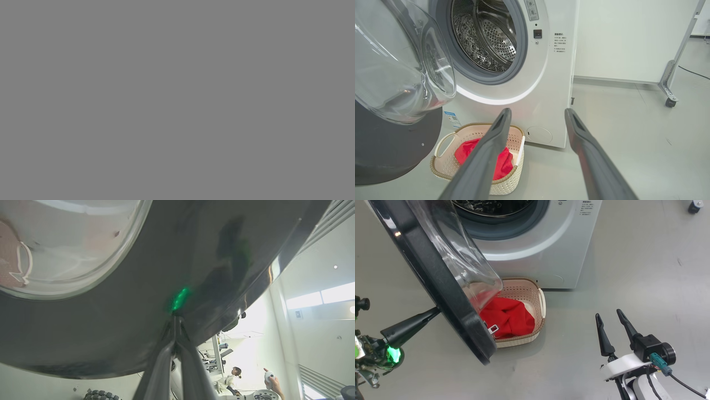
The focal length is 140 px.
What's the camera-distance offset of the spot at (63,385) beyond the spot at (42,391)?
a) 0.048 meters
b) 0.084 meters
c) 0.147 meters
b
Quick one: depth of the spot at (33,392)?
a) 0.715 meters
b) 0.423 meters
b
The spot at (63,385) from the spot at (36,390), distance?
a) 0.239 meters
b) 0.112 meters
b
How far away from the viewer does the spot at (36,390) sit?
a) 0.433 meters
b) 0.831 meters
c) 1.595 meters
a
